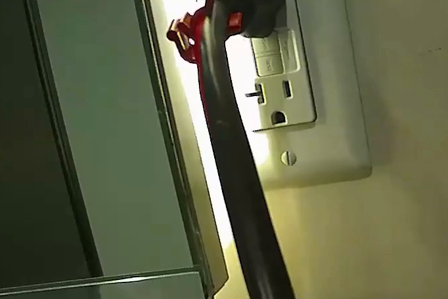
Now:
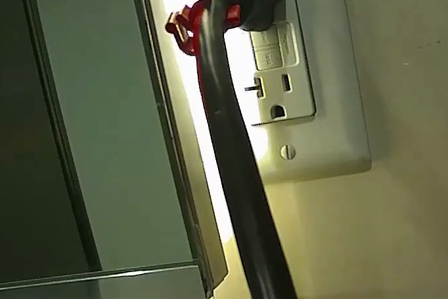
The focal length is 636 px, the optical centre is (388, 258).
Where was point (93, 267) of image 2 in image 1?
[95, 273]
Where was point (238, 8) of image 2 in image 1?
[240, 16]
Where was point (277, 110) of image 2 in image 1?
[278, 115]
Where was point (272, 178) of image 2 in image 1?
[272, 184]
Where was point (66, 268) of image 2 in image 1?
[68, 273]
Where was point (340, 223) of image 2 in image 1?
[340, 229]
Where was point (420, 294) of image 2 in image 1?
out of view
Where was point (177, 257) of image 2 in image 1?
[178, 263]
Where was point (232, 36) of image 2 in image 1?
[234, 43]
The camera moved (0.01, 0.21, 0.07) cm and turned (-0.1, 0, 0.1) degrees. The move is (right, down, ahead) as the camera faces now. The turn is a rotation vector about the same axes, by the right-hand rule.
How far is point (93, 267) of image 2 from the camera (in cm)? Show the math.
Same point in image 1: (95, 273)
Lens distortion: too large to triangulate
Depth by eye ≈ 26.5 cm
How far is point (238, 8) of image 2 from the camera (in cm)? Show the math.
Same point in image 1: (240, 16)
Lens distortion: too large to triangulate
Depth by eye ≈ 22.6 cm
